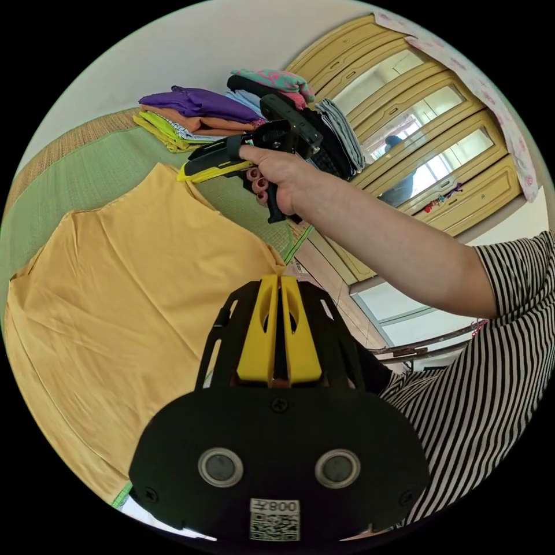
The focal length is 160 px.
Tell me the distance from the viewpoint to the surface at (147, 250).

0.213 metres

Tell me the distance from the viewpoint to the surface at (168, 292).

0.214 metres

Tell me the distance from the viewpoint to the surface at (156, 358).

0.175 metres

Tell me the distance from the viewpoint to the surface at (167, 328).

0.199 metres

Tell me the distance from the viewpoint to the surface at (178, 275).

0.226 metres

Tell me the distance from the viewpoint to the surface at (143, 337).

0.175 metres

